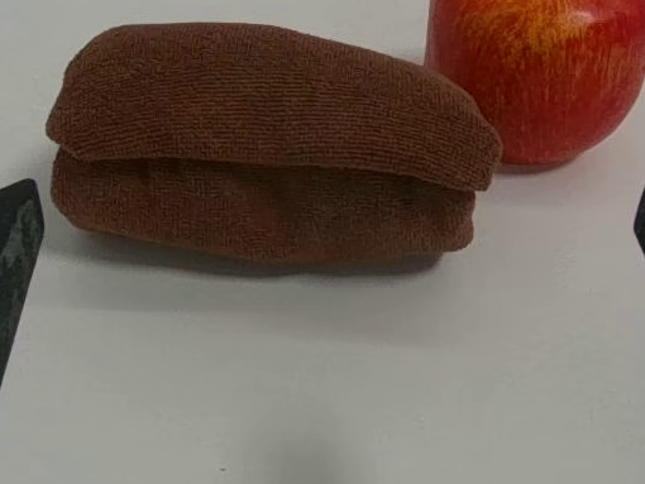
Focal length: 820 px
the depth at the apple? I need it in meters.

0.255

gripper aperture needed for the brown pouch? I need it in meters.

0.067

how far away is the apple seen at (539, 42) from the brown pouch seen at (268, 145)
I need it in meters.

0.100

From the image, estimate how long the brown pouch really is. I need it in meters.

0.119

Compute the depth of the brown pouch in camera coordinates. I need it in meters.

0.217

